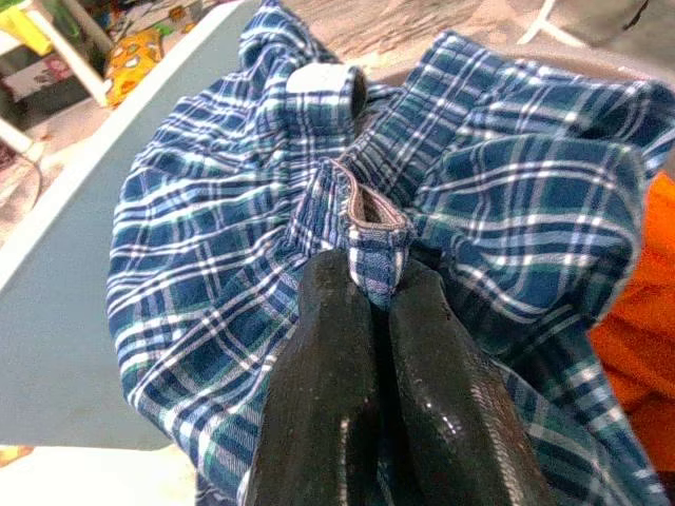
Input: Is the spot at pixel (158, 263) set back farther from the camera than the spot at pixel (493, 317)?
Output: yes
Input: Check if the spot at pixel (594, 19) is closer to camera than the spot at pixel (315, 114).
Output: no
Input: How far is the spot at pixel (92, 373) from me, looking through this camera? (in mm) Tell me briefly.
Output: Approximately 282 mm.
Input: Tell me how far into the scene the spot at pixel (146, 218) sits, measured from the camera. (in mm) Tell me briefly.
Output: 173 mm or so.
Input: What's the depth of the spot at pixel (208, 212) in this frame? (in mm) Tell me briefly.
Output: I'd estimate 162 mm.
